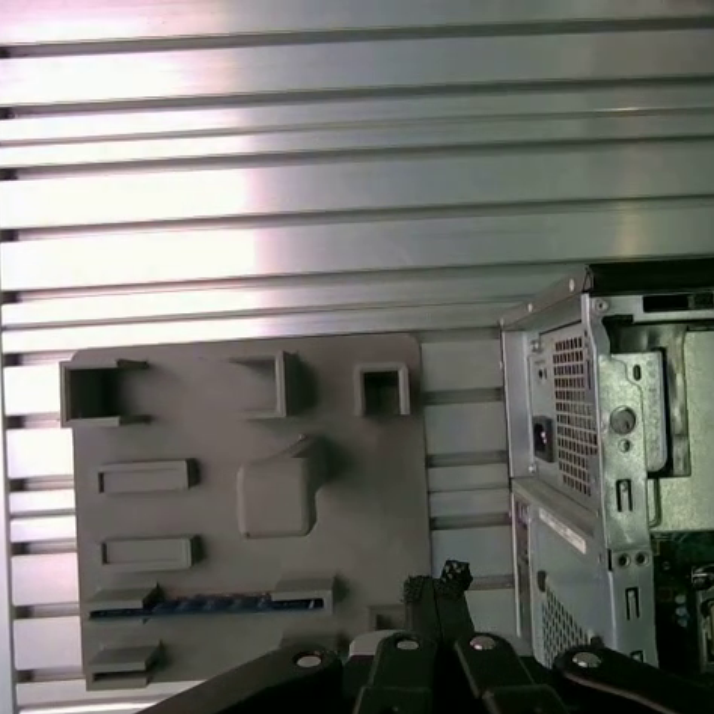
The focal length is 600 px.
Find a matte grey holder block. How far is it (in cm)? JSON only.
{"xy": [262, 497], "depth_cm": 23.2}
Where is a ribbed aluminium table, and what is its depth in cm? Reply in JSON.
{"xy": [368, 151], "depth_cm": 38.4}
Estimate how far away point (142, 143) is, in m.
0.38
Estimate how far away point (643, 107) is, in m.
0.39
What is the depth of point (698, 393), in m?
0.23
